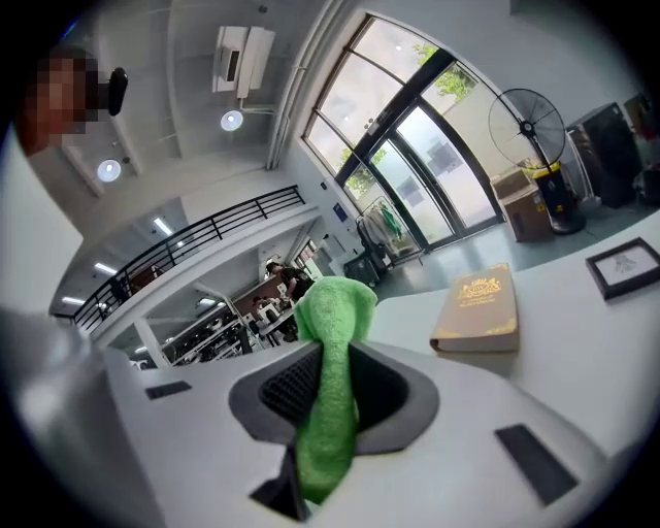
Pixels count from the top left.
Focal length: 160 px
### Range to point 260,146?
4.41 m

### Range to point 201,267?
2.77 m

### Range to point 426,268?
2.52 m

### Range to point 209,213?
3.35 m

### Range to point 380,191?
3.24 m

### Range to point 302,158?
3.92 m

### camera to point 272,166 distance pls
4.57 m

